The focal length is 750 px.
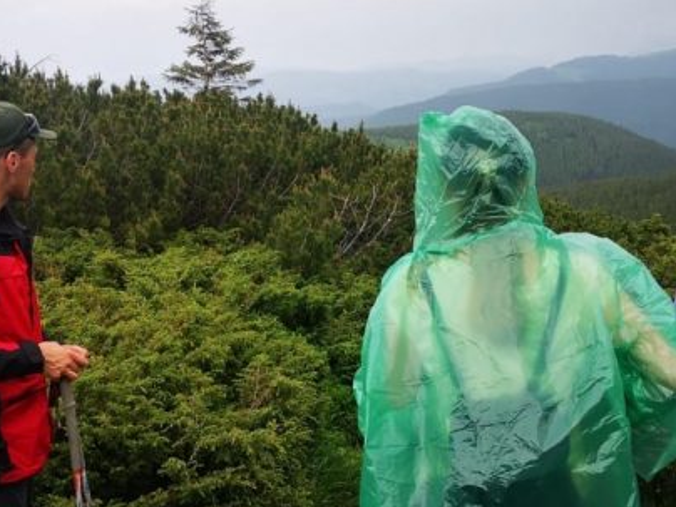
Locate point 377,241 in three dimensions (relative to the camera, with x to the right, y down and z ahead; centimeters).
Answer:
(35, -10, 672)

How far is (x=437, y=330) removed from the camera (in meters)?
1.84

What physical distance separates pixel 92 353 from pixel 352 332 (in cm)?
187

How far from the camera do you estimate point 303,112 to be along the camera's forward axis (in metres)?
10.7

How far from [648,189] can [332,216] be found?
40.1m

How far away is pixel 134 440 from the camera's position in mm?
3038

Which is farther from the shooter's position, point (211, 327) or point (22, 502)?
point (211, 327)

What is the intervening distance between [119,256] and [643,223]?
4.80 m

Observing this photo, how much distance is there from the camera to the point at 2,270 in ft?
7.57

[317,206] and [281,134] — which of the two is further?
[281,134]

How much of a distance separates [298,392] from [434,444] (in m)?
2.01

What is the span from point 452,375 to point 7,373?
129 centimetres

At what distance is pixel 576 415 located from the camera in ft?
5.66

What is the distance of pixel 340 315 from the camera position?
5284 millimetres

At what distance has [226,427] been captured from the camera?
126 inches

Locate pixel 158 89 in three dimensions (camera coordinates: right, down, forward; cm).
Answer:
(-265, -242, 1122)

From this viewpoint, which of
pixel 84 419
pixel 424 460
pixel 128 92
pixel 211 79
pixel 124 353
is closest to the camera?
pixel 424 460

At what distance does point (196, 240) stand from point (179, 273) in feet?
4.35

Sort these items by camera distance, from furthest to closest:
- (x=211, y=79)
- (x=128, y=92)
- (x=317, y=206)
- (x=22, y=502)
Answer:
(x=211, y=79) > (x=128, y=92) > (x=317, y=206) > (x=22, y=502)

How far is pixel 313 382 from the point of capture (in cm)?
439

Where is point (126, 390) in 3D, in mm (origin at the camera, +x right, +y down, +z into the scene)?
(-916, 596, 3272)

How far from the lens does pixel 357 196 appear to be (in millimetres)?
6851

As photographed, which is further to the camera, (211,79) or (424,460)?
(211,79)
